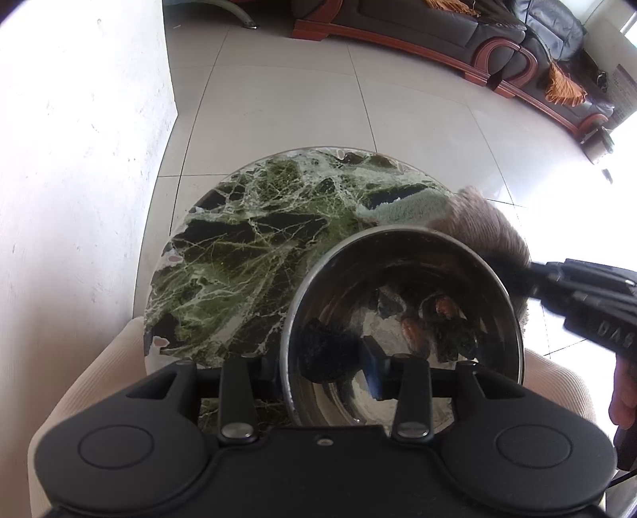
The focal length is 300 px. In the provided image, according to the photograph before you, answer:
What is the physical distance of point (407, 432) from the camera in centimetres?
6.2

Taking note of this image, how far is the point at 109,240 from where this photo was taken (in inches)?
18.89

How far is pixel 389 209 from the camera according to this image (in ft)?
0.73

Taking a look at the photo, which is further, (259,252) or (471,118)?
(471,118)

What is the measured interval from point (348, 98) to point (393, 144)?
26.9 centimetres

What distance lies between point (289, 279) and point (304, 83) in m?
1.09

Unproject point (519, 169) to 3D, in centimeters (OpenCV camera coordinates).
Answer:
(91.9, -45.7, 112.7)

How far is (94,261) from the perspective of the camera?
0.42 meters

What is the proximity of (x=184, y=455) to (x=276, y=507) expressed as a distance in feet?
0.08

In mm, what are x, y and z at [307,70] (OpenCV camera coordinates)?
(-74, -817, 1044)

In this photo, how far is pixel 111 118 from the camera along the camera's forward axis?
41.1cm

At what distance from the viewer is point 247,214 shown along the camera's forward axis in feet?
0.65

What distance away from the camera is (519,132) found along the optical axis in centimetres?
126.5

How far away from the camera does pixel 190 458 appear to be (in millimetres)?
50

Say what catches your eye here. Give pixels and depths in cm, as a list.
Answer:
- bowl (402, 327): 14.2 cm

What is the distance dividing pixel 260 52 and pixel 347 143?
0.66m

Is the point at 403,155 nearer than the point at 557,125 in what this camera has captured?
Yes

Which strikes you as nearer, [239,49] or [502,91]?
[239,49]
